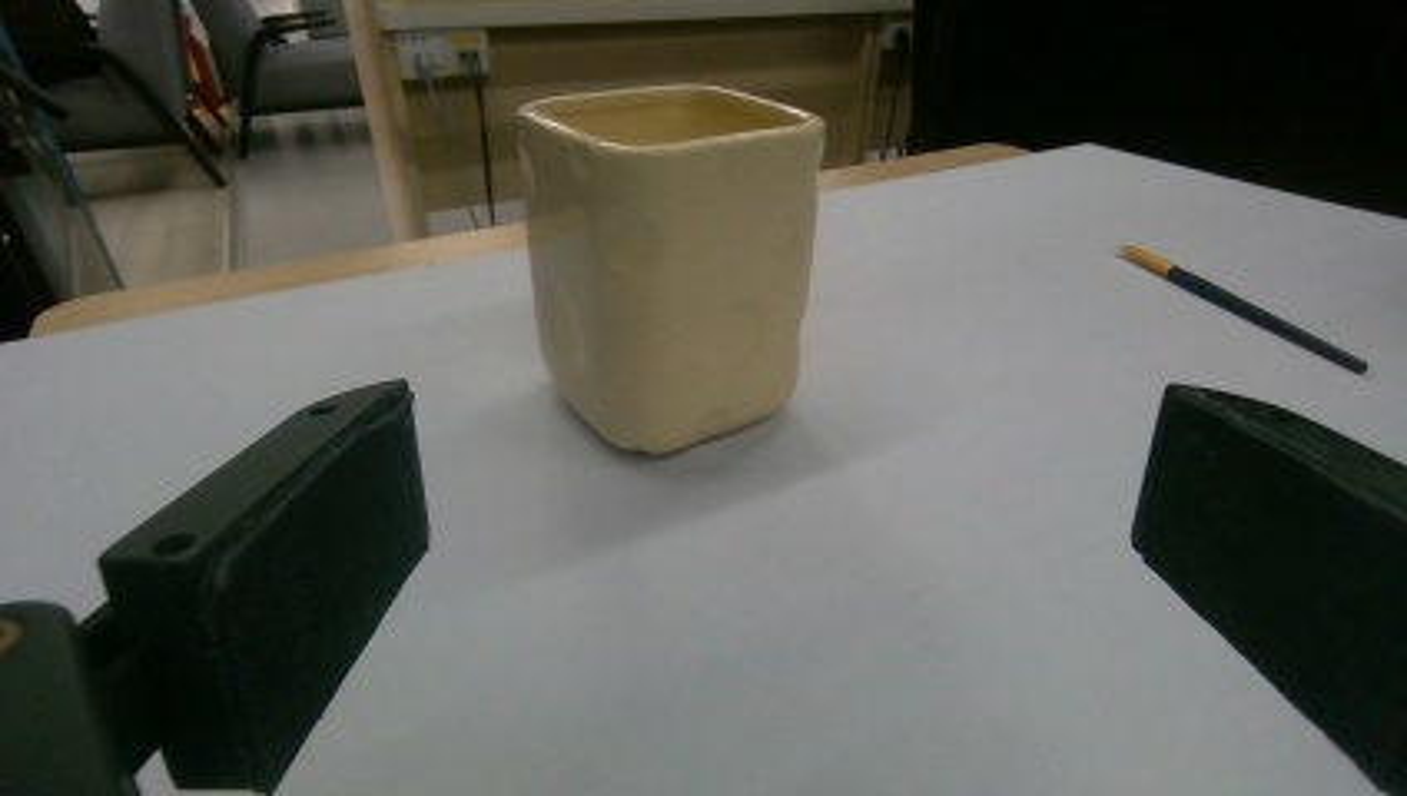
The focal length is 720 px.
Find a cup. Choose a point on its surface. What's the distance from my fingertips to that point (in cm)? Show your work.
Where the fingertips would meet: at (768, 439), depth ≈ 11.2 cm
Cup: at (675, 253), depth ≈ 21.2 cm
Ahead = object depth - fingertip depth = 21.2 - 11.2 = 10.0 cm
Right of the fingertips ≈ -1.8 cm
Down from the fingertips ≈ -4.9 cm
Total distance = √(ahead² + right² + down²) = √(10.0² + (-1.8)² + (-4.9)²) = 11.3 cm
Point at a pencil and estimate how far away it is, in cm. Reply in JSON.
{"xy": [1246, 306], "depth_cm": 35.9}
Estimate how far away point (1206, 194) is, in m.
0.529
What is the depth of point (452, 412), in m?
0.281
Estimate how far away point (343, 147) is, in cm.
325.2
